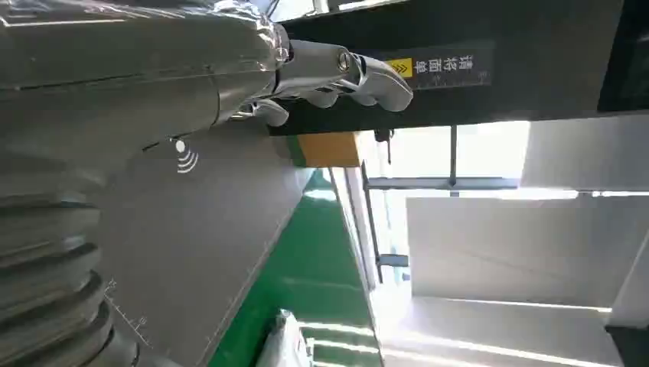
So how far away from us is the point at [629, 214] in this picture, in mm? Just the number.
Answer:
2933
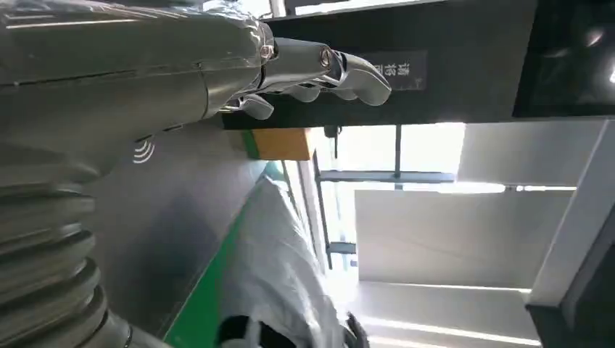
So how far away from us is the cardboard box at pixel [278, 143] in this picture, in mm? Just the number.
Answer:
675
